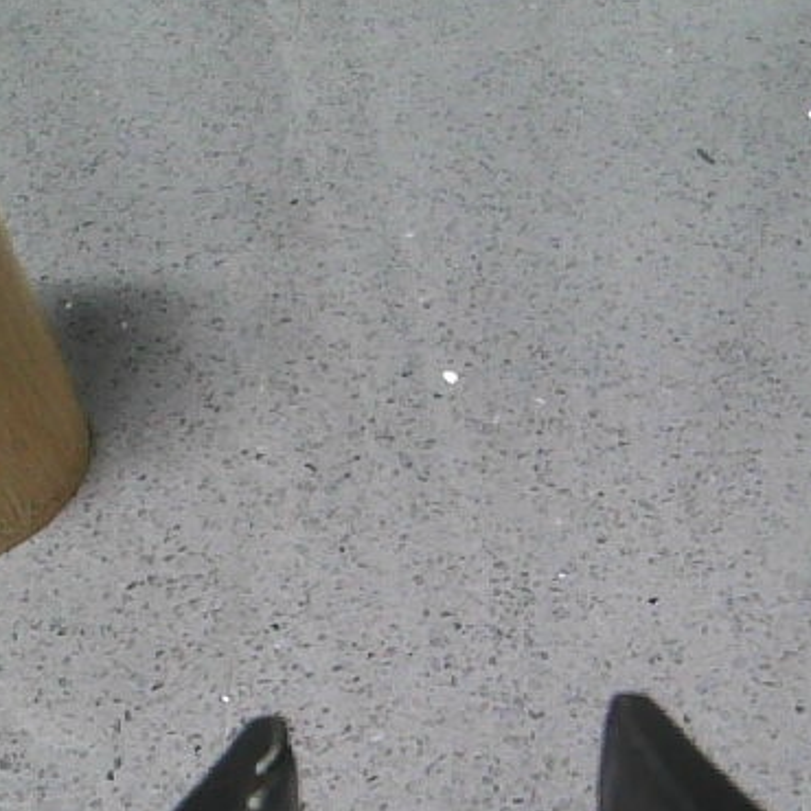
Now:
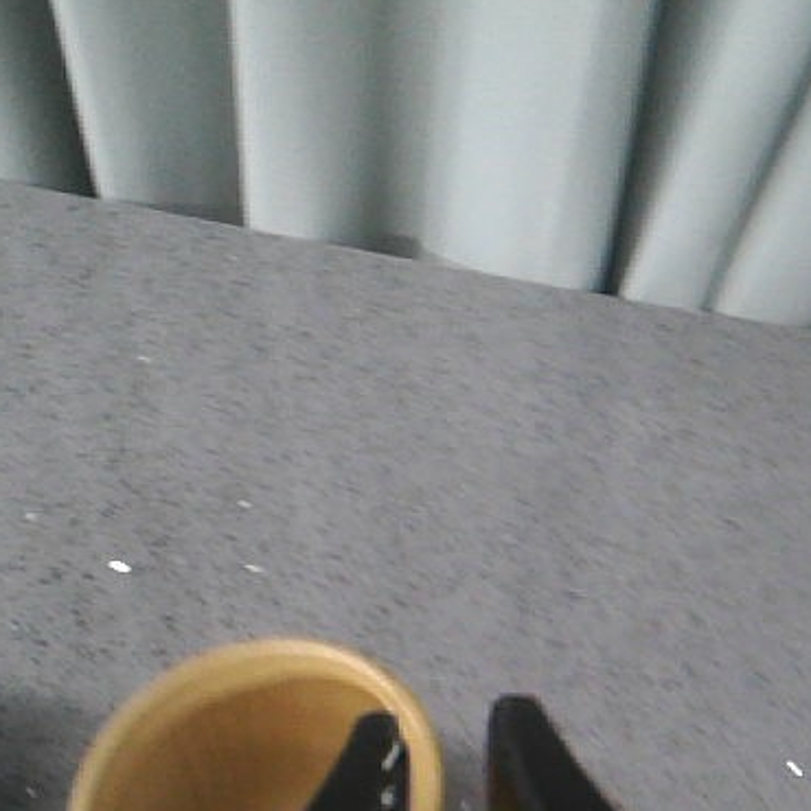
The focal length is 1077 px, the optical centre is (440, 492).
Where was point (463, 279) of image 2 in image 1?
out of view
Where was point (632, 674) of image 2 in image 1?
[275, 198]
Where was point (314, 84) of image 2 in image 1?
out of view
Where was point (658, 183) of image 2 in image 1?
out of view
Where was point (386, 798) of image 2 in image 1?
on the gripper
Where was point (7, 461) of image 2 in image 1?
out of view
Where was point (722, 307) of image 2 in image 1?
out of view
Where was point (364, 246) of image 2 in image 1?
out of view
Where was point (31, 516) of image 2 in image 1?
out of view
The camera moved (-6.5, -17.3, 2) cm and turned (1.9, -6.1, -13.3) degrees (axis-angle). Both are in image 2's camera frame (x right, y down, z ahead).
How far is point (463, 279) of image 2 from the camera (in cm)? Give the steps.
Same point in image 1: out of view, so can't triangulate
Depth ≈ 53.6 cm
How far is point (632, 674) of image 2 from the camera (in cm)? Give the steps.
Same point in image 1: (275, 198)
Lens distortion: small
Without the rotation = (275, 198) rotated by (-1.9, 6.1, 13.3) degrees = (457, 221)
Parallax in y = 221 − 674 = -453 px
Pixels from centre = 221 − 492 = -271 px
Depth = (focal length × move down − pixels from centre × move ahead) / parallax = (1077 × (-17.3) − (-271) × 2) / (-453) = (-18632.1 − (-542)) / (-453) = -18090.1 / (-453) = 39.9 cm
